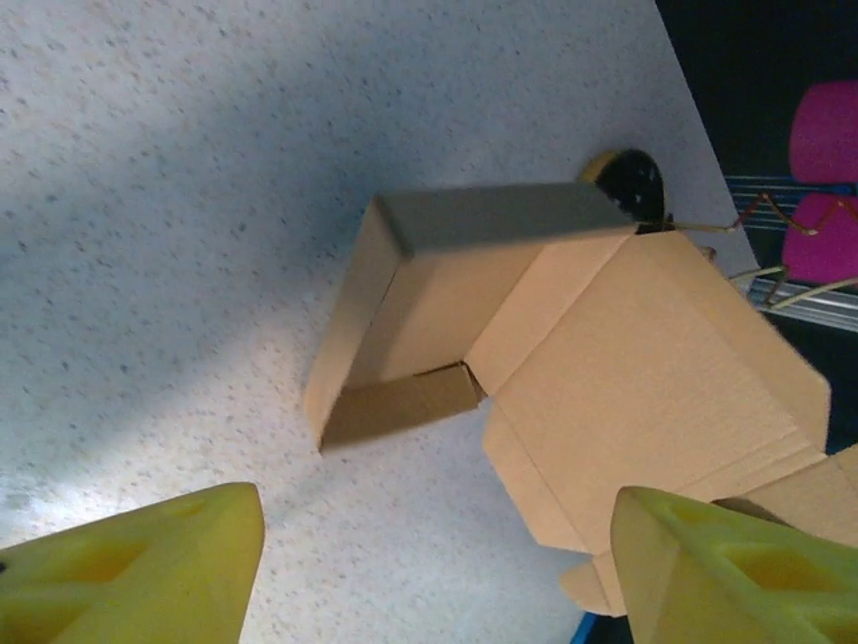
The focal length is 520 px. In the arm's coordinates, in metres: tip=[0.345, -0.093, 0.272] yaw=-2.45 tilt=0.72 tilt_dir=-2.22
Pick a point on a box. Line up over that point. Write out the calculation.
Box: pixel (630, 369)
Spot straight below the gripper: (129, 270)
Error right in the picture: about 0.212 m
Error up in the picture: about -0.059 m
Picture right, in the arm's axes = (cos(yaw), sin(yaw)) = (cos(-2.45), sin(-2.45)) = (-0.770, -0.638)
Picture up, in the arm's axes = (-sin(yaw), cos(yaw)) = (0.638, -0.770)
Move = error right * picture right + error up * picture up = 0.212 * (-0.770, -0.638) + (-0.059) * (0.638, -0.770) = (-0.201, -0.090) m
Goal = tip + move = (0.345, -0.093) + (-0.201, -0.090) = (0.144, -0.183) m
Distance to move = sqrt((-0.201)^2 + (-0.090)^2) = 0.220 m
Lined up before moving (within 0.02 m)? 0.220 >= 0.02, so no
